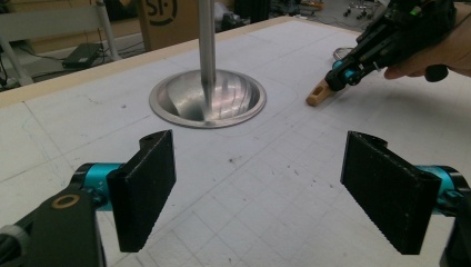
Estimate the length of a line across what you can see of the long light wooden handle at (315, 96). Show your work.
Physical size ~ 3.8 cm
Edge pixels: (308, 104), (328, 84)
Size in pixels = sqrt((328 - 308)**2 + (104 - 84)**2) = 28 px
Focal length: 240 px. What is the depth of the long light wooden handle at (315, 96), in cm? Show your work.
Distance from the camera = focal length * physical size / size in pixels = 240 * 3.8 / 28 = 32.6 cm
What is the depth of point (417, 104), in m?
0.328
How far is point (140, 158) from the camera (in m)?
0.078
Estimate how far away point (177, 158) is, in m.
0.226
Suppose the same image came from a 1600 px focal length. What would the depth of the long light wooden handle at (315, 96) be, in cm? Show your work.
Distance from the camera = focal length * physical size / size in pixels = 1600 * 3.8 / 28 = 217.1 cm
